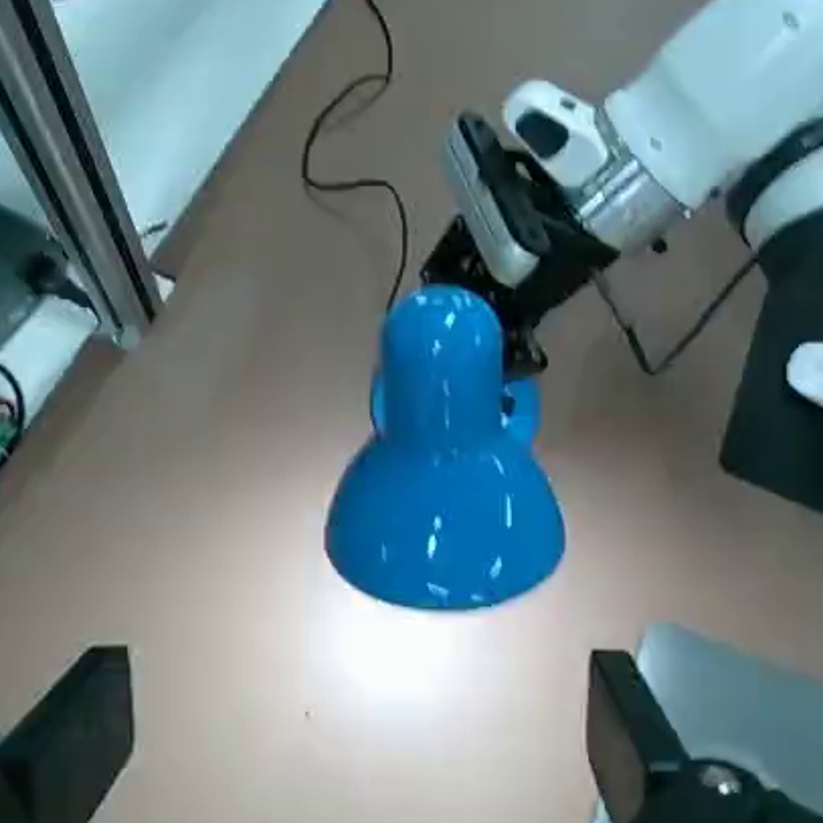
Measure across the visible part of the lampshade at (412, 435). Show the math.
Actual size ≈ 12.1 cm
Opposite edges: (380, 335), (469, 610)
Apparent size = sqrt((469 - 380)^2 + (610 - 335)^2) = 289 px
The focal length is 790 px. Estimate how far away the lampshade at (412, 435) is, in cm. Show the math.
Depth = focal length * actual size / apparent size = 790 * 12.1 / 289 = 33.1 cm
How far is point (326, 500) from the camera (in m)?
0.621
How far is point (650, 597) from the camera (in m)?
0.608
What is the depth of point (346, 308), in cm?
69.5
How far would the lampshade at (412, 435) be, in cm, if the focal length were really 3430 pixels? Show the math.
Depth = focal length * actual size / apparent size = 3430 * 12.1 / 289 = 143.6 cm
